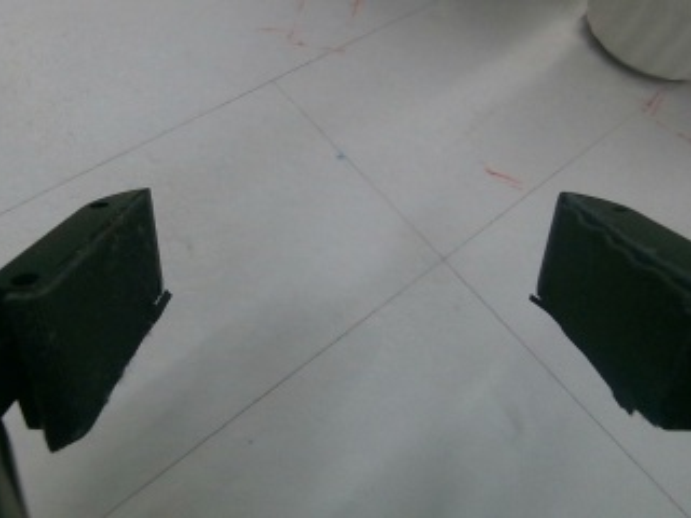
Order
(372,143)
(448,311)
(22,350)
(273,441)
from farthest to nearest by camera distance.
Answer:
1. (372,143)
2. (448,311)
3. (273,441)
4. (22,350)

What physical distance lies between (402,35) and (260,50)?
0.060 metres

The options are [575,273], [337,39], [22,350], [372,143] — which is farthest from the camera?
[337,39]

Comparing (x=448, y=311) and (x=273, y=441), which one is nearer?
(x=273, y=441)

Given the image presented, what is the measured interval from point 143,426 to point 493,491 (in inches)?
3.57

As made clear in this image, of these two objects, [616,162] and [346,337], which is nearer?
[346,337]

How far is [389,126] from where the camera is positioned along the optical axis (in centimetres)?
17.3

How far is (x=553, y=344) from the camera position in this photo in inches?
5.58

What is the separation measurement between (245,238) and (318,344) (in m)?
0.040

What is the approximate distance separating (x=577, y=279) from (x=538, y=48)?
151mm

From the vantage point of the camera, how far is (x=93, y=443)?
0.113 meters

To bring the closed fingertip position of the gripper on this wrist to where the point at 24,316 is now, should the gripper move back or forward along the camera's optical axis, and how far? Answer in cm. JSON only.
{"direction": "back", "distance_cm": 4.7}

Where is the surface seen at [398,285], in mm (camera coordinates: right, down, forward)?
(16, 8, 144)

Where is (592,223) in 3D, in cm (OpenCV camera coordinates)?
(4.4, -0.6, 8.5)

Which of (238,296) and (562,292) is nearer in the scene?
(562,292)

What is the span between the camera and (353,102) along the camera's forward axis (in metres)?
0.176

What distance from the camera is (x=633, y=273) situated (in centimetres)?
7.6

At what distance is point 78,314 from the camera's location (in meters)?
0.068

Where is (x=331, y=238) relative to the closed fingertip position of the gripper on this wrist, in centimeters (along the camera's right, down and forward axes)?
(-0.3, -0.2, 4.1)

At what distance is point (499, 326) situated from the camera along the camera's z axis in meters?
0.142

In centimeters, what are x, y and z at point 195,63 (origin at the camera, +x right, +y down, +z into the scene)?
(-5.7, -7.4, 17.5)

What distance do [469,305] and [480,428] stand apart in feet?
0.117

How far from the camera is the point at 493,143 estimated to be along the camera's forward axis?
0.175m

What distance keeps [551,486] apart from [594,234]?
0.075 metres

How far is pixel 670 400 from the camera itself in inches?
2.82

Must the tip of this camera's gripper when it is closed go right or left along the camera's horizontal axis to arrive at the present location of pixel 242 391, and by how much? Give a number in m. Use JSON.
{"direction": "left", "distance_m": 0.026}

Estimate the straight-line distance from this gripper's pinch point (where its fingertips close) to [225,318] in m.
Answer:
0.047
